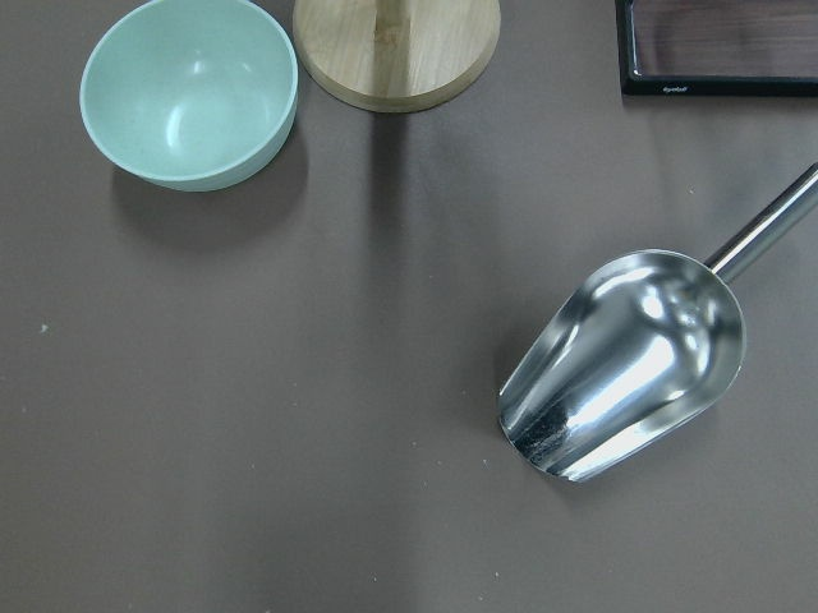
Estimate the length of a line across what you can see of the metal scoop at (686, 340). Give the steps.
Real span ≈ 9.3 cm
Edges: (634, 253), (720, 397)
Span in pixels = sqrt((720 - 634)^2 + (397 - 253)^2) = 168 px
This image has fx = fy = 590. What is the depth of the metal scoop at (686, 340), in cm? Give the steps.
Depth = focal length * real span / span in pixels = 590 * 9.3 / 168 = 32.7 cm
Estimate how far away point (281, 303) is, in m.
0.39
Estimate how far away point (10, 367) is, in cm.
38.0
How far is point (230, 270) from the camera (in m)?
0.39
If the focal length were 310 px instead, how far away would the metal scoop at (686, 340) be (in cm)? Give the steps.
Depth = focal length * real span / span in pixels = 310 * 9.3 / 168 = 17.2 cm
